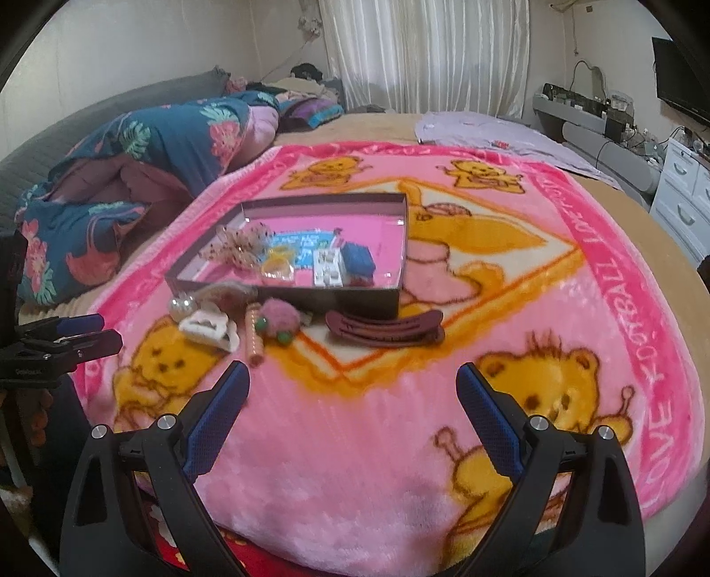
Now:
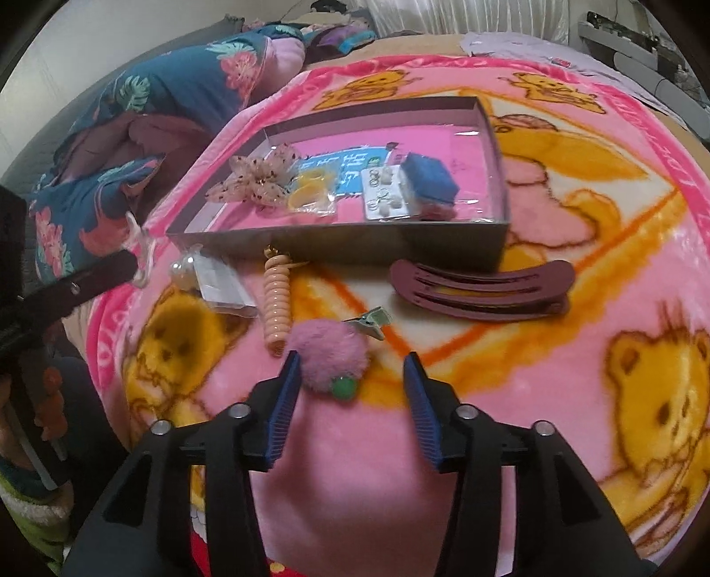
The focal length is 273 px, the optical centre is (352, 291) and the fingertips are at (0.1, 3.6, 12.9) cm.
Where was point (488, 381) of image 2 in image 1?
[384, 380]
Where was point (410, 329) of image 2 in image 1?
[337, 350]
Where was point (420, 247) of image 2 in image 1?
[347, 304]
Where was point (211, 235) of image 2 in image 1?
[199, 284]
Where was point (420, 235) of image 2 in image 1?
[347, 297]
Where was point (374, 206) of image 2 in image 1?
[320, 277]
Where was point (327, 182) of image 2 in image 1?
[289, 257]
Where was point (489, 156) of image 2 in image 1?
[404, 243]
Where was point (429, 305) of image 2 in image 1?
[350, 337]
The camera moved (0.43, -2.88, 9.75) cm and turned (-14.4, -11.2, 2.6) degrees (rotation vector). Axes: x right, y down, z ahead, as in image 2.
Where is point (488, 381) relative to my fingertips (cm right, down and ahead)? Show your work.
Same point in image 1: (384, 380)
Lens distortion: too large to triangulate
Depth by eye ~ 11.7 cm
Right of the camera ~ 6.7 cm
Down from the camera ~ 4.4 cm
From the fingertips = (right, down, depth) - fingertips = (6.7, 4.4, 11.7) - (0.1, 3.6, 12.9) = (6.6, 0.8, -1.2) cm
Between the fingers? no
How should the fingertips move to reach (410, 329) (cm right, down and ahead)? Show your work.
Same point in image 1: (337, 350)
Lens distortion: small
Without the rotation = (337, 350) rotated by (14.4, 11.2, -2.6) degrees = (392, 280)
Disparity in y = 280 - 329 = -49 px
Pixels from centre = 280 - 291 = -11 px
Depth = (focal length * move down - pixels from centre * move ahead) / disparity = (273 * (-2.88) - (-11) * 9.75) / (-49) = (-786.24 - (-107.25)) / (-49) = -678.99 / (-49) = 13.9 cm
Right of the camera = (x - centre x) * depth / focal length = (410 - 352) * 13.9 / 273 = 3.0 cm
Down from the camera = (y - centre y) * depth / focal length = (329 - 291) * 13.9 / 273 = 1.9 cm
From the fingertips = (right, down, depth) - fingertips = (3.0, 1.9, 13.9) - (0.1, 3.6, 12.9) = (2.9, -1.7, 1.0) cm
Between the fingers? maybe
